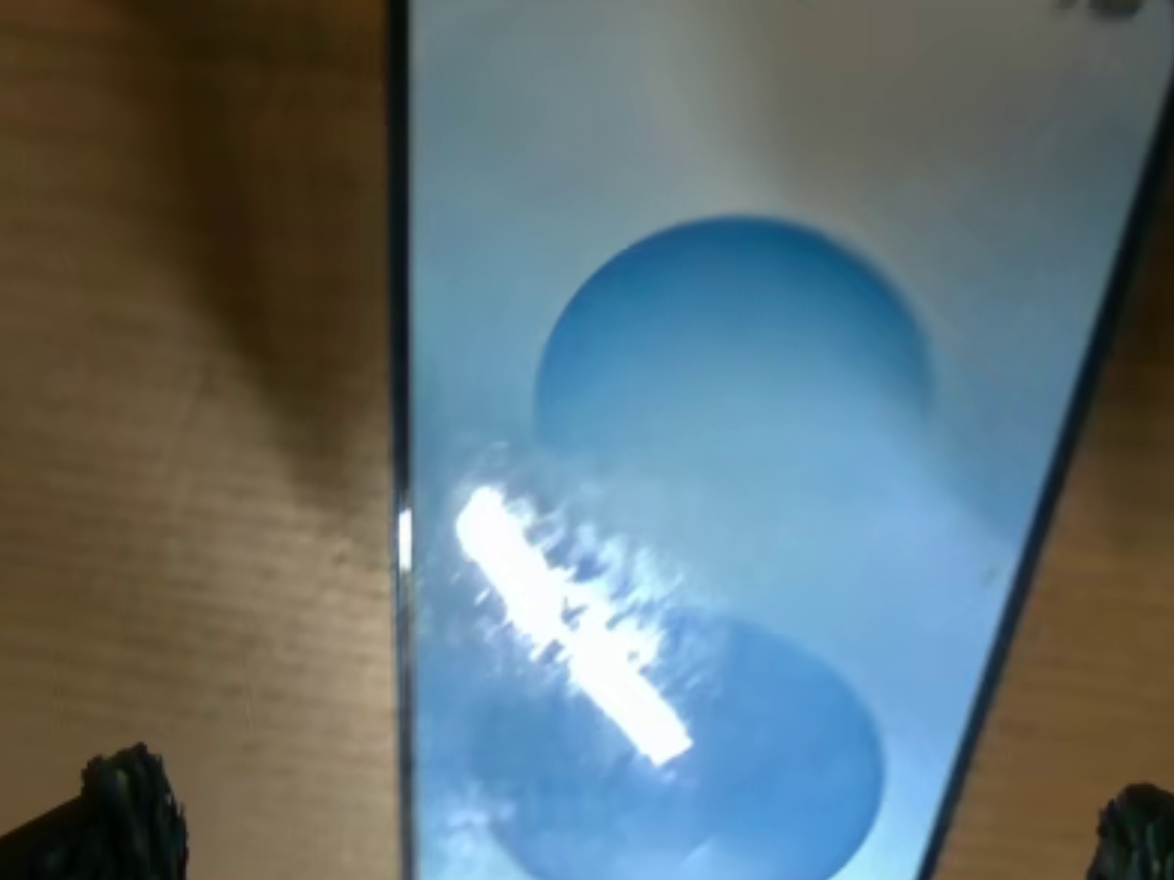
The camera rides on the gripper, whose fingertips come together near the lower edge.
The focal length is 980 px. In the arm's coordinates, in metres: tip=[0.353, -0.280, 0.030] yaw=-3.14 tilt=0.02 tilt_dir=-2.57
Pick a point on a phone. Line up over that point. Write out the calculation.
Phone: at (779, 175)
Going straight down, the gripper lands at: (623, 667)
Gap right in the image ≈ 0.015 m
Gap up in the image ≈ 0.059 m
Image right, in the arm's axes = (cos(yaw), sin(yaw)) = (cos(-3.14), sin(-3.14)) = (-1.000, -0.002)
Image up, in the arm's axes = (-sin(yaw), cos(yaw)) = (0.002, -1.000)
Move = gap right × image right + gap up × image up = 0.015 × (-1.000, -0.002) + 0.059 × (0.002, -1.000) = (-0.015, -0.059) m
Target = tip + move = (0.353, -0.280) + (-0.015, -0.059) = (0.338, -0.339) m
Distance to move = √((-0.015)² + (-0.059)²) = 0.061 m
Lined up before the move (within 0.02 m)? 0.061 ≥ 0.02, so no
